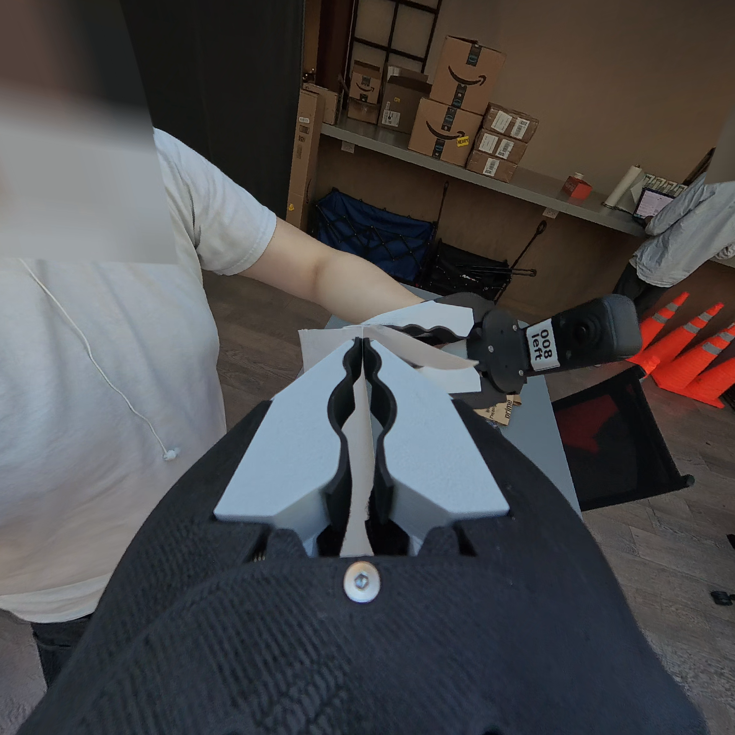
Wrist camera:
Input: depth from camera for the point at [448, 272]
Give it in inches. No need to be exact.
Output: 107
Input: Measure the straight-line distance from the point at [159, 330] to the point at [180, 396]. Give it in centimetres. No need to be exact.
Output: 8
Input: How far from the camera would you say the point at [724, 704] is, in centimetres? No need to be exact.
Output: 125
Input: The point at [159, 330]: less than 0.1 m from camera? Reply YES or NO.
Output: NO
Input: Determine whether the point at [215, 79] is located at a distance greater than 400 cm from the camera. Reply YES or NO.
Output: NO
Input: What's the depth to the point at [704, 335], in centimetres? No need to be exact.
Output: 292
